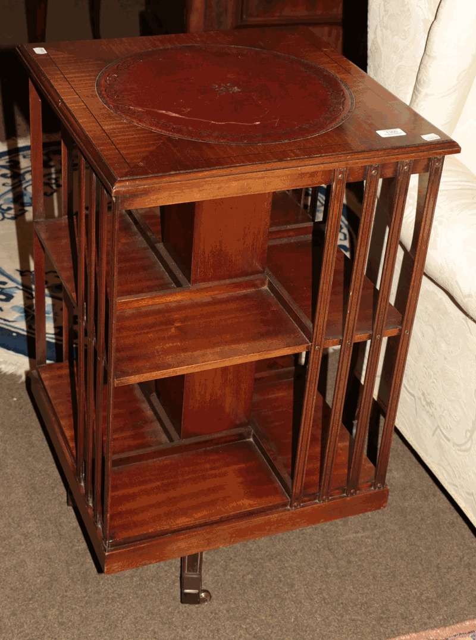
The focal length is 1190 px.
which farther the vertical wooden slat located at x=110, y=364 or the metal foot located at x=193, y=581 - the metal foot
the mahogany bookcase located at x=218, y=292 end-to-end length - 0.9 meters
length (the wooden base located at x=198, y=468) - 0.5 meters
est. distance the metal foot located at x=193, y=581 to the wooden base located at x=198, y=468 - 0.2 meters
